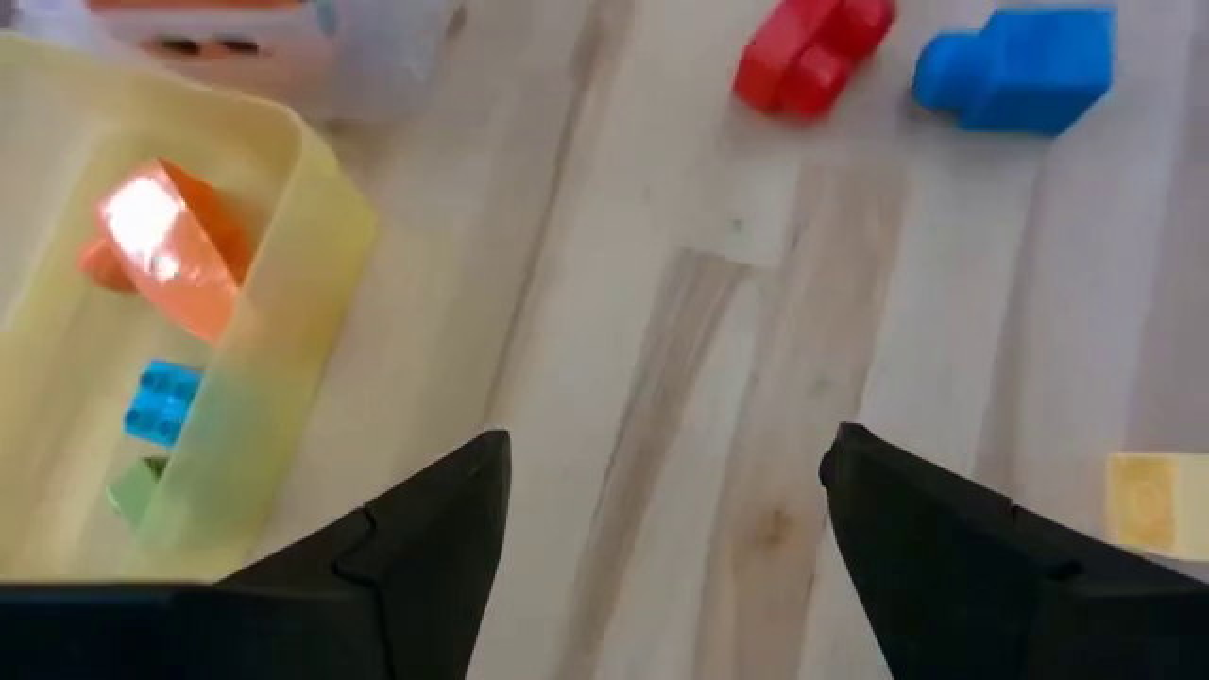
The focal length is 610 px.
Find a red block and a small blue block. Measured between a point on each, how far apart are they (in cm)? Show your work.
Red block: pixel (820, 36), depth ≈ 23.4 cm
Small blue block: pixel (170, 380), depth ≈ 25.6 cm
Offset in the image plane ≈ 29.9 cm
Depth offset = 25.6 − 23.4 = 2.2 cm
Total distance = √(offset in the image plane² + depth offset²) = √(29.9² + 2.2²) = 30.0 cm
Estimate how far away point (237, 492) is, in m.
0.24
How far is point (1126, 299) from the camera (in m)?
0.23
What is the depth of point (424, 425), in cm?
25.7
